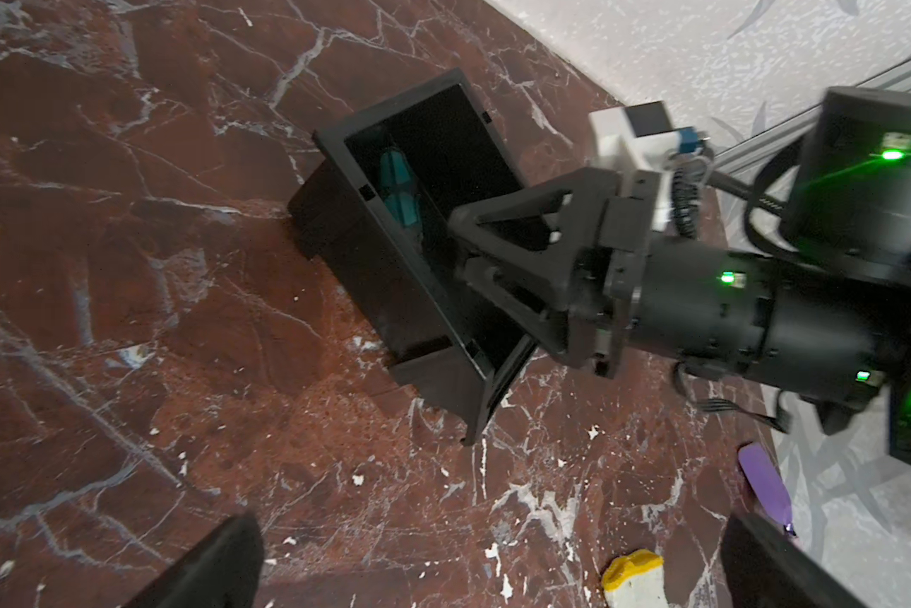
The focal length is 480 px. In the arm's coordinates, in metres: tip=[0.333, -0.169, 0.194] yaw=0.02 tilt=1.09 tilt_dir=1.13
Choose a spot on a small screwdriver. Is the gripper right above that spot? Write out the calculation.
Small screwdriver: at (399, 185)
Where the gripper would land: (221, 534)
Offset right in the image ≈ 0.060 m
Offset up in the image ≈ 0.195 m
Image right, in the arm's axes = (cos(yaw), sin(yaw)) = (cos(0.02), sin(0.02)) = (1.000, 0.020)
Image up, in the arm's axes = (-sin(yaw), cos(yaw)) = (-0.020, 1.000)
Move = offset right · image right + offset up · image up = 0.060 · (1.000, 0.020) + 0.195 · (-0.020, 1.000) = (0.056, 0.196) m
New position = tip + move = (0.333, -0.169) + (0.056, 0.196) = (0.389, 0.027) m
Length of the move = √(0.056² + 0.196²) = 0.204 m
Lined up (within 0.02 m)? 0.204 ≥ 0.02, so no
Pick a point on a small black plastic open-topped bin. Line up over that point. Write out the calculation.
Small black plastic open-topped bin: at (395, 104)
Where the gripper would land: (221, 534)
Offset right in the image ≈ 0.025 m
Offset up in the image ≈ 0.202 m
Image right, in the arm's axes = (cos(yaw), sin(yaw)) = (cos(0.02), sin(0.02)) = (1.000, 0.020)
Image up, in the arm's axes = (-sin(yaw), cos(yaw)) = (-0.020, 1.000)
Move = offset right · image right + offset up · image up = 0.025 · (1.000, 0.020) + 0.202 · (-0.020, 1.000) = (0.021, 0.203) m
New position = tip + move = (0.333, -0.169) + (0.021, 0.203) = (0.354, 0.034) m
Length of the move = √(0.021² + 0.203²) = 0.204 m
Lined up before the move (within 0.02 m)? 0.204 ≥ 0.02, so no
